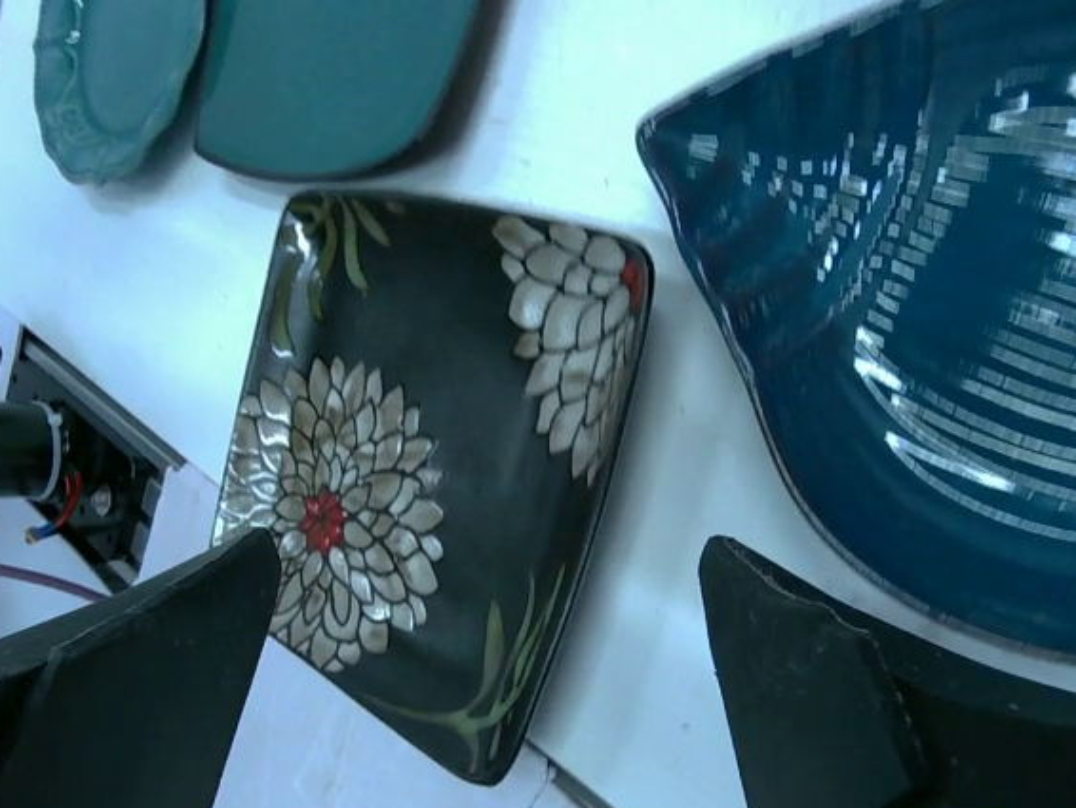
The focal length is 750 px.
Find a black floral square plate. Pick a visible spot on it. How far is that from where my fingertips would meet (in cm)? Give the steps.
Where the fingertips would meet: pixel (487, 550), depth ≈ 14.9 cm
Black floral square plate: pixel (445, 356), depth ≈ 28.5 cm
Ahead = object depth - fingertip depth = 28.5 - 14.9 = 13.6 cm
Right of the fingertips ≈ -2.2 cm
Down from the fingertips ≈ -5.9 cm
Total distance = √(ahead² + right² + down²) = √(13.6² + (-2.2)² + (-5.9)²) = 15.0 cm
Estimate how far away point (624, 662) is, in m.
0.249
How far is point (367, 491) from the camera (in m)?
0.310
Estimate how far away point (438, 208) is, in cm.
27.5
